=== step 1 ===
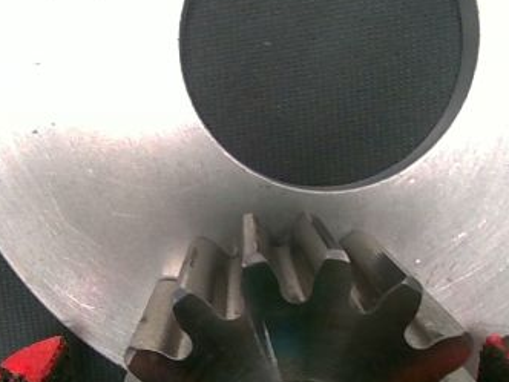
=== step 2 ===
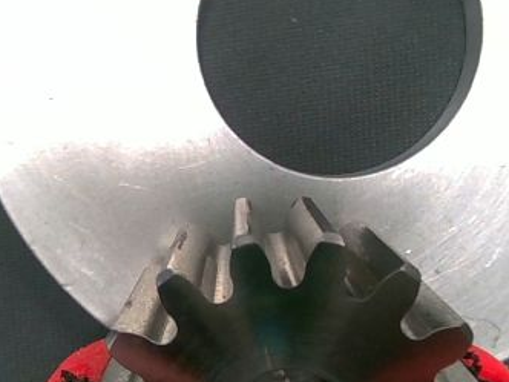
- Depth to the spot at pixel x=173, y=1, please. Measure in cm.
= 10.3
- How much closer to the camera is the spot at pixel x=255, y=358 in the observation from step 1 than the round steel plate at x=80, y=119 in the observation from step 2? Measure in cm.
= 2.6
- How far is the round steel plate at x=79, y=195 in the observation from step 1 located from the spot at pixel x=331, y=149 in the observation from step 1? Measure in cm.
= 4.6
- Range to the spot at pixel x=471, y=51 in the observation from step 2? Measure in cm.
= 10.8
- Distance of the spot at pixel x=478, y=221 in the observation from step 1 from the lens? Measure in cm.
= 10.5
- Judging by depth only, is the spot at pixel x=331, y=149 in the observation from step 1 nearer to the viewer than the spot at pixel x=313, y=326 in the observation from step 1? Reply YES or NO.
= NO
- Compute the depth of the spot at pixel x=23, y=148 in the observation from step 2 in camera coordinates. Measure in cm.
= 10.5
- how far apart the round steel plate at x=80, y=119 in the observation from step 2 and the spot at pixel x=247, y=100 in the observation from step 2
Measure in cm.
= 3.1
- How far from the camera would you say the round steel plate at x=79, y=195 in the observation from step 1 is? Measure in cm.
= 10.2
